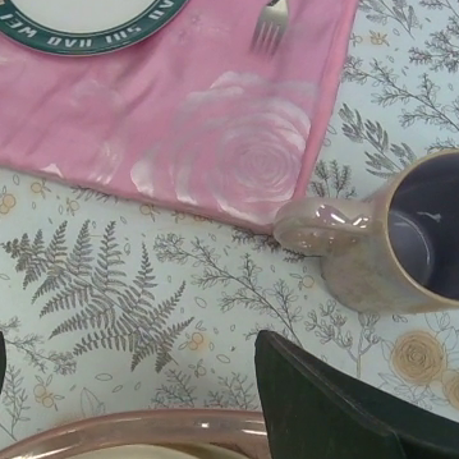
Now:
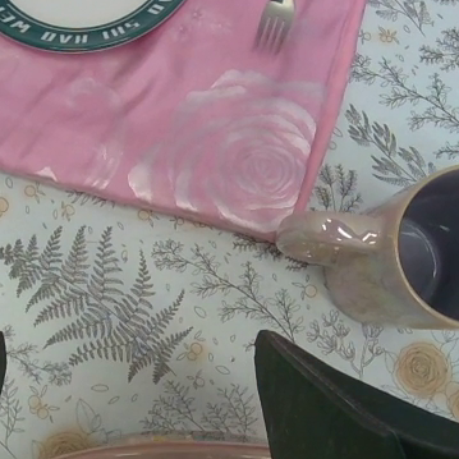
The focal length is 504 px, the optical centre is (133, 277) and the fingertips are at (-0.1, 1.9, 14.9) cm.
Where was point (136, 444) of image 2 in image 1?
[136, 411]
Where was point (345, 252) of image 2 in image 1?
[340, 240]
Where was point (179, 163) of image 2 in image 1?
[180, 159]
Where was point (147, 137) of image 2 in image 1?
[149, 135]
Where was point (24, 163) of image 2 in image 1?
[31, 160]
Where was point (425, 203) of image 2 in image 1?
[412, 191]
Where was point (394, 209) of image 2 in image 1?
[383, 195]
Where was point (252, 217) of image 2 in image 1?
[250, 210]
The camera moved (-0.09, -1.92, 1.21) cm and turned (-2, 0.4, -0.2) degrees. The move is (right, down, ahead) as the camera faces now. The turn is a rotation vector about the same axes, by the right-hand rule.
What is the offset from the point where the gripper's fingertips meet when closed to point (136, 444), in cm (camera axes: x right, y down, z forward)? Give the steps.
In image 1: (136, 411)
Lens distortion: small
Without the rotation = (136, 411) rotated by (2, -0.4, 0.2) degrees = (132, 392)
Shift in y = 392 - 444 = -52 px
Pixels from centre = 392 - 277 = 115 px
Depth = (focal length × move down - pixels from centre × move ahead) / shift = (504 × (-1.92) - 115 × 1.21) / (-52) = (-967.68 - 139.15) / (-52) = -1106.83 / (-52) = 21.3 cm
Right of the camera = (x - centre x) × depth / focal length = (136 - 133) × 21.3 / 504 = 0.1 cm
Down from the camera = (y - centre y) × depth / focal length = (444 - 277) × 21.3 / 504 = 7.1 cm
Offset = (right, down, depth) - fingertips = (0.1, 7.1, 21.3) - (-0.1, 1.9, 14.9) = (0.2, 5.2, 6.4) cm
Between the fingers? no
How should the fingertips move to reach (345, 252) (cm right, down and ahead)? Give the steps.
In image 1: (340, 240)
Lens distortion: small
Without the rotation = (340, 240) rotated by (2, -0.4, 0.2) degrees = (337, 223)
Shift in y = 223 - 252 = -29 px
Pixels from centre = 223 - 277 = -54 px
Depth = (focal length × move down - pixels from centre × move ahead) / shift = (504 × (-1.92) - (-54) × 1.21) / (-29) = (-967.68 - (-65.34)) / (-29) = -902.34 / (-29) = 31.1 cm
Right of the camera = (x - centre x) × depth / focal length = (345 - 133) × 31.1 / 504 = 13.1 cm
Down from the camera = (y - centre y) × depth / focal length = (252 - 277) × 31.1 / 504 = -1.5 cm
Offset = (right, down, depth) - fingertips = (13.1, -1.5, 31.1) - (-0.1, 1.9, 14.9) = (13.2, -3.4, 16.2) cm
Between the fingers? no
